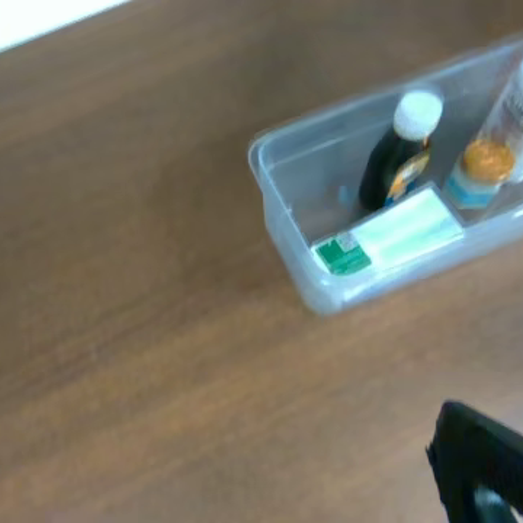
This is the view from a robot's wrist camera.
* **offset from gripper axis to the white cap seen at [419, 109]:** Right 5.9 in, then up 0.9 in
* **required lateral move for the gold lid seen at [487, 161]:** Right
* **remaining stroke from fingertips to the white cap seen at [419, 109]:** 11.0 in
* **the gold lid seen at [487, 161] along-axis distance ahead of gripper:** 12.2 in
